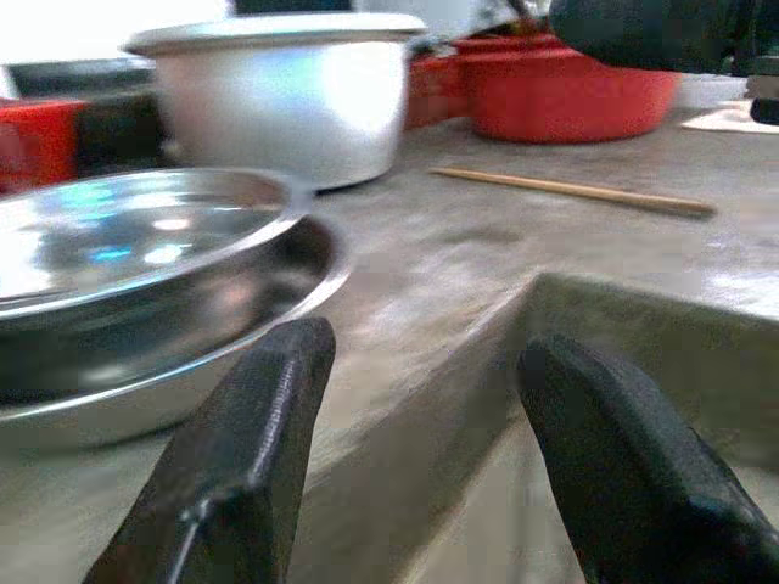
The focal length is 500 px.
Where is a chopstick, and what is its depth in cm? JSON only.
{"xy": [699, 209], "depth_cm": 31.6}
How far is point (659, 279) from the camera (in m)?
0.24
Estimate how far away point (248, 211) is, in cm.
23.6
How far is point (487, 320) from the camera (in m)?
0.22
